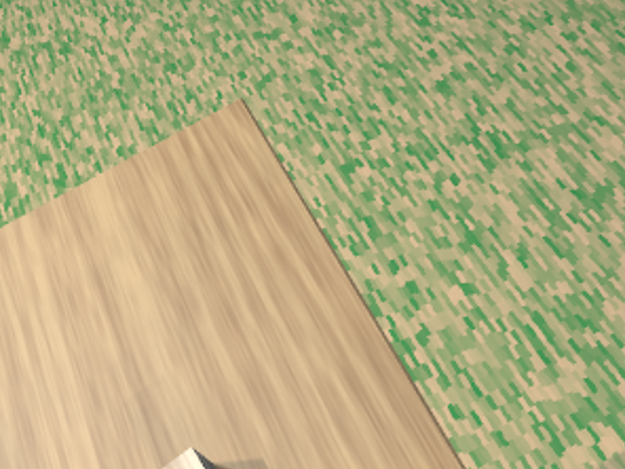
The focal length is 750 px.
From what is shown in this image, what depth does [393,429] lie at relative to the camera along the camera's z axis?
386mm

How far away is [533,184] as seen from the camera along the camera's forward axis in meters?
1.375

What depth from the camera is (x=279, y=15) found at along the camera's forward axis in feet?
6.033

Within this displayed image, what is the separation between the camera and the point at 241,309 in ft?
1.497

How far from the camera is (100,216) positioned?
0.533 meters

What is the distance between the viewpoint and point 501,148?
1.441 m

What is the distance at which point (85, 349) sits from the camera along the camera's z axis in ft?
1.549
